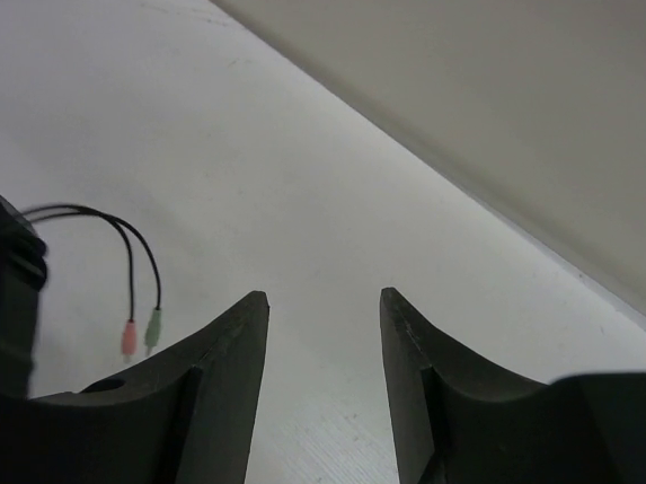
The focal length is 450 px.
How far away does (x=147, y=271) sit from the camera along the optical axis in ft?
1.445

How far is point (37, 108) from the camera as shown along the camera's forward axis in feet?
1.732

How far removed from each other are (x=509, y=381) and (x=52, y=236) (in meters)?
0.481

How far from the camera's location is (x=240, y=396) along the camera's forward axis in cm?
11.1

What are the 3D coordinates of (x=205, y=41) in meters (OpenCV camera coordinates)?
(-0.163, -0.279, 0.622)

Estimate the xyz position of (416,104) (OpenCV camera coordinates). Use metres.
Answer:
(0.114, -0.167, 0.537)

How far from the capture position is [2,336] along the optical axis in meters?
0.178

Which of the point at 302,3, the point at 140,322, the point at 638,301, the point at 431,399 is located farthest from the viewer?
the point at 302,3

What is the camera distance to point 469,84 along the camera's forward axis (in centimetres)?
47.2

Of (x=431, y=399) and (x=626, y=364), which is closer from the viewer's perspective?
(x=431, y=399)

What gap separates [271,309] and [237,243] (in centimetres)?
8.2

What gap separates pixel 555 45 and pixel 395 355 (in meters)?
0.392

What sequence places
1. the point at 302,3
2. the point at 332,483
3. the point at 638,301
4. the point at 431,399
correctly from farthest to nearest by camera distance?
the point at 302,3 → the point at 638,301 → the point at 332,483 → the point at 431,399

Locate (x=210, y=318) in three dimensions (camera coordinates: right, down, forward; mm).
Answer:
(-106, 72, 423)

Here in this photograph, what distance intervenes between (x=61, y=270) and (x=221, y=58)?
1.141 feet

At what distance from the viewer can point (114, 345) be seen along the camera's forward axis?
401 mm

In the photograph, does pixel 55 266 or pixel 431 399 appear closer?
pixel 431 399

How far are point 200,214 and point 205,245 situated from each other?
1.52 inches

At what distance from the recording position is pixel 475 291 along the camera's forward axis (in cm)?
47.0

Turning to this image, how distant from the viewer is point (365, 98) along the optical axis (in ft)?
1.929

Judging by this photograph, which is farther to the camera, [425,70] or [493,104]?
[425,70]

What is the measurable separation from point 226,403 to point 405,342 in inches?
1.64

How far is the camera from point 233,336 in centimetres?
10.4
